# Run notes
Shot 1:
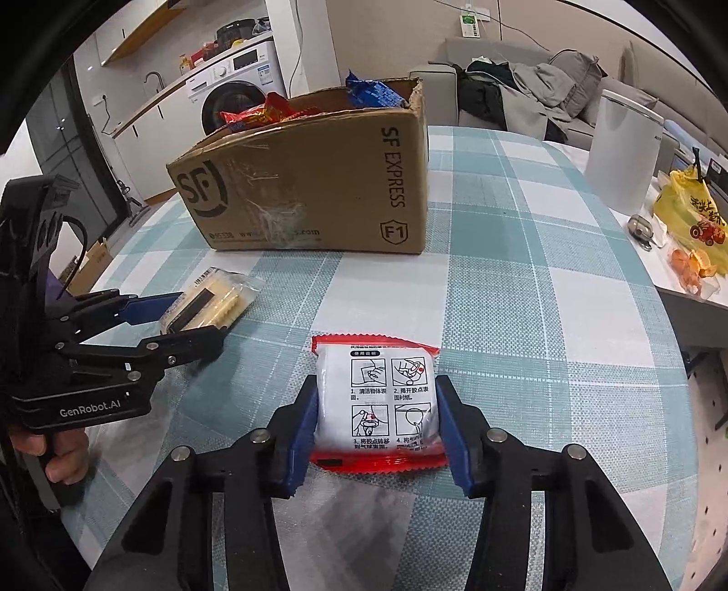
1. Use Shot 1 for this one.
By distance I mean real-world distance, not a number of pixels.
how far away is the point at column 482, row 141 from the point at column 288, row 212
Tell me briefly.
Approximately 365 mm.
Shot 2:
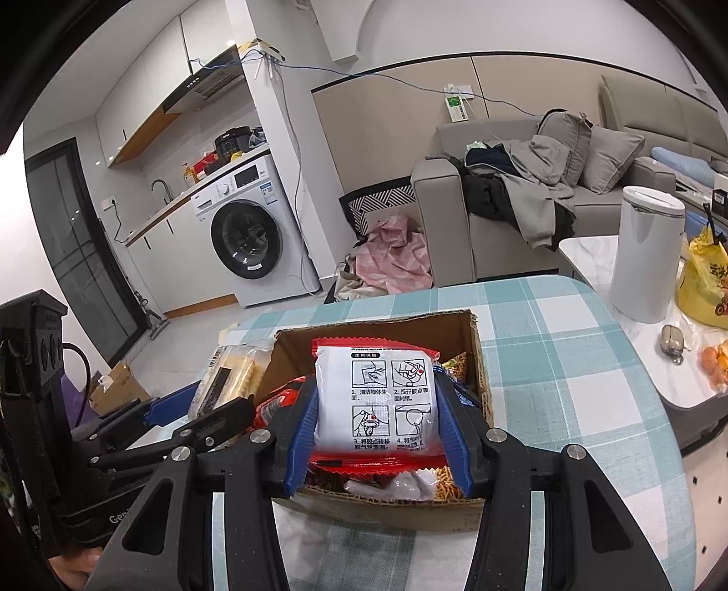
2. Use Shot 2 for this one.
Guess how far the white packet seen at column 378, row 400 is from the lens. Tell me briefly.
108 mm or so.
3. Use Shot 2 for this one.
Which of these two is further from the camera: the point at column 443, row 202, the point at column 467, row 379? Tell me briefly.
Looks like the point at column 443, row 202.
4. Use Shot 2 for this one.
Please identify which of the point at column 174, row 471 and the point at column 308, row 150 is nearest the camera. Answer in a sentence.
The nearer one is the point at column 174, row 471.
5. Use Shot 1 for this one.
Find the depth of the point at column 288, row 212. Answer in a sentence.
It's 197 mm away.
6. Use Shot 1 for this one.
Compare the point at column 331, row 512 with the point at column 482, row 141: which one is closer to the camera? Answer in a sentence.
The point at column 331, row 512 is closest.
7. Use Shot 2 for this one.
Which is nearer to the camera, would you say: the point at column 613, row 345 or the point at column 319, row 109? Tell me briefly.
Closer: the point at column 613, row 345
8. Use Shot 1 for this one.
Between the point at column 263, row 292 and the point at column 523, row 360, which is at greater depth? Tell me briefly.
The point at column 263, row 292, by depth.
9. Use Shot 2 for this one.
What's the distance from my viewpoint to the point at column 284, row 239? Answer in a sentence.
It's about 1667 mm away.
